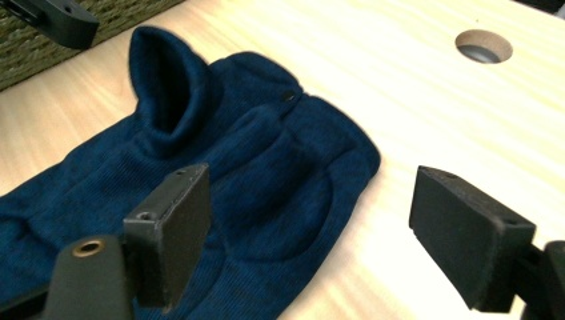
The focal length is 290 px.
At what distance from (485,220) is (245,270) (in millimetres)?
127

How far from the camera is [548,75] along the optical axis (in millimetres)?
247

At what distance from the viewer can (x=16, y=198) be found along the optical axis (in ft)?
0.68

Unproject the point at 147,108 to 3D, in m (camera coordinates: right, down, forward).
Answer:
(-0.083, -0.032, 0.179)

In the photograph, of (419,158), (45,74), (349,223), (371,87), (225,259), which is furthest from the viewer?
(45,74)

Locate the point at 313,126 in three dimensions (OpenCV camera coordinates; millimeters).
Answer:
(22, -24, 202)

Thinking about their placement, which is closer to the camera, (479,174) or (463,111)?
(479,174)

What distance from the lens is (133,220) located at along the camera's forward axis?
62 mm

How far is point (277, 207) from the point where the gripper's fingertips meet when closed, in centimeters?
6.0

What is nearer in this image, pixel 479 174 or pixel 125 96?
pixel 479 174

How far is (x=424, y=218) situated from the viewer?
9.2 centimetres

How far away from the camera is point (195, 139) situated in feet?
0.59

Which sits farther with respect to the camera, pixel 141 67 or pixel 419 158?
pixel 419 158

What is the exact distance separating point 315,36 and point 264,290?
0.795 feet

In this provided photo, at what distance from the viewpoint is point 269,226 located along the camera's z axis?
0.545 ft

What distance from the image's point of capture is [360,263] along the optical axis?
0.18 meters

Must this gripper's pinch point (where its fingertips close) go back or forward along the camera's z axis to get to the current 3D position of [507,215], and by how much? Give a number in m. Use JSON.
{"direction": "back", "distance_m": 0.046}

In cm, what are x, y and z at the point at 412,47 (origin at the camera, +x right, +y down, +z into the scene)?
(12.5, -10.8, 27.7)

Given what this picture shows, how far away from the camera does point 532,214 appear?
0.618ft

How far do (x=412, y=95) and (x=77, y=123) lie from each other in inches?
11.66

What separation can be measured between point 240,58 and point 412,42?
16.8 cm

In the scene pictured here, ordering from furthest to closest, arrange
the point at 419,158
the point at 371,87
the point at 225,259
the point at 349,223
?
the point at 371,87 > the point at 419,158 > the point at 349,223 > the point at 225,259

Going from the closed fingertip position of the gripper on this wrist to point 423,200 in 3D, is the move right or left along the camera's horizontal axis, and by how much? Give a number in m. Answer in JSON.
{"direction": "right", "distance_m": 0.036}

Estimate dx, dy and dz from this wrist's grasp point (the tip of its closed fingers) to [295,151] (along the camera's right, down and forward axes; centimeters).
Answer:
(-0.1, -1.1, 5.4)

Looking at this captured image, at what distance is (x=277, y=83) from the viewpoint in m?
0.23

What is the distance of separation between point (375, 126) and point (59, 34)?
20.7 cm
